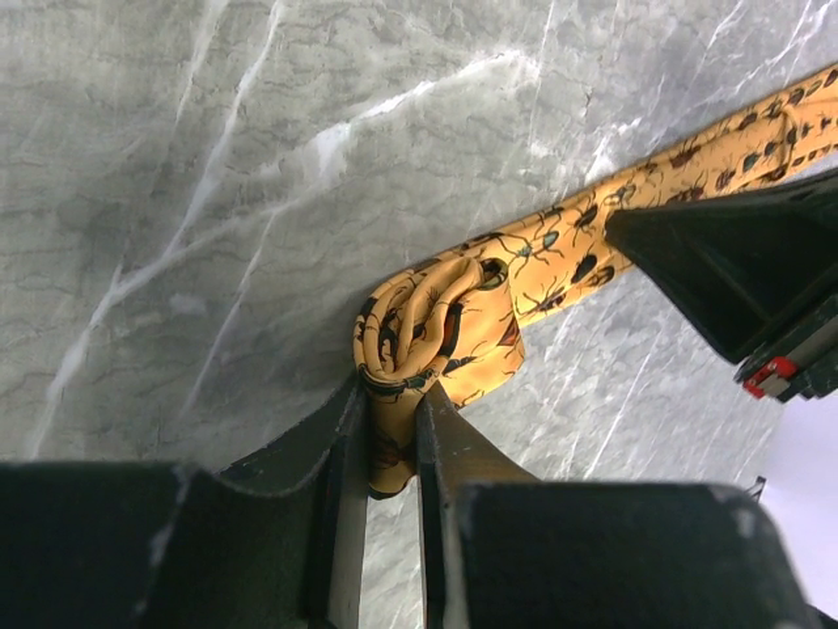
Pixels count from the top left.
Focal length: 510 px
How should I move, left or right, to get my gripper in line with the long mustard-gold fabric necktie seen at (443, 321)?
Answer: Right.
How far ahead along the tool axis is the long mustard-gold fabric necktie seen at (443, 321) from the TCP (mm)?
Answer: 8 mm.
